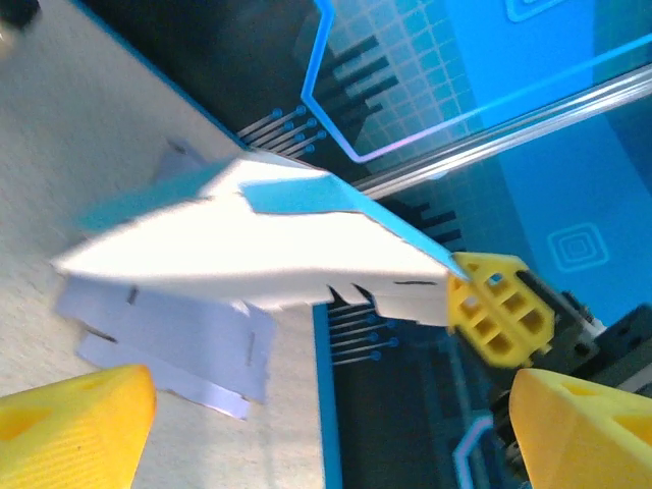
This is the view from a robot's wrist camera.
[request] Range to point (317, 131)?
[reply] 0.760 metres
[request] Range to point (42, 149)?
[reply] 0.396 metres
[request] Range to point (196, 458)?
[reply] 0.442 metres
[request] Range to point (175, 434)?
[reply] 0.430 metres
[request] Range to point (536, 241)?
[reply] 0.691 metres
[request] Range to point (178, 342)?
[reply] 0.471 metres
